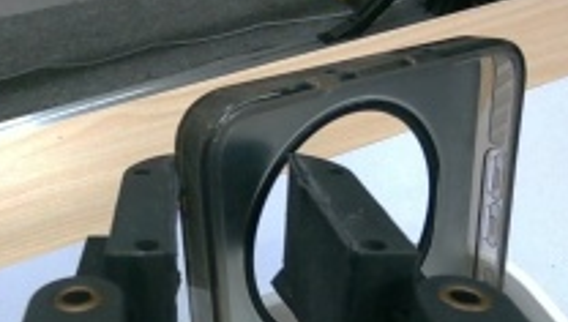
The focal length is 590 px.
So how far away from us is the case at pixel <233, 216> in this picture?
About 99 millimeters
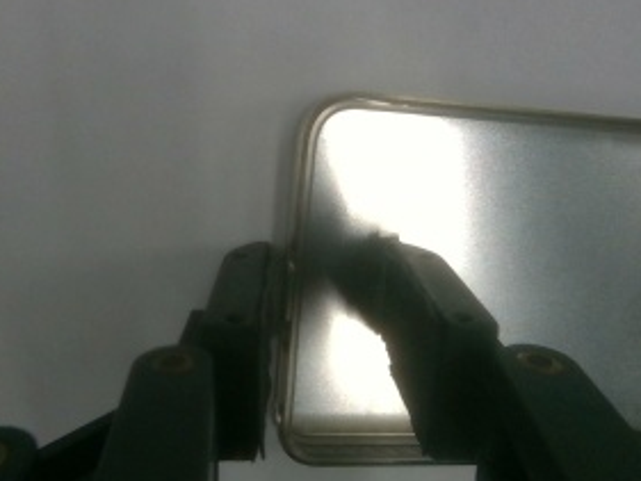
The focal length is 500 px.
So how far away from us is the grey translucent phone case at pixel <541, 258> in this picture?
About 122 millimeters
